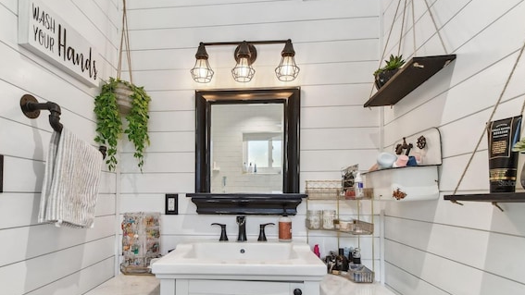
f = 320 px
Tell me the distance from the viewpoint to the wall mounted shelf near x=245, y=203. In meters, please. Digits only.
1.43
What's the z-distance of the rectangular mirror near x=246, y=144 from the camera? In meters, please. Digits only.
1.43
how long is the sink basin near x=240, y=261
In meters, please. Digits only.
0.57
The sink basin near x=240, y=261 or the black mirror frame near x=288, y=161: which one is farther away from the camera?
black mirror frame
Give me the depth of the white towel near x=70, y=181. In meters, please. Digits only.
1.00
For this image, determine the depth of the white countertop near x=328, y=293. In meters, please. Digits only.
1.12
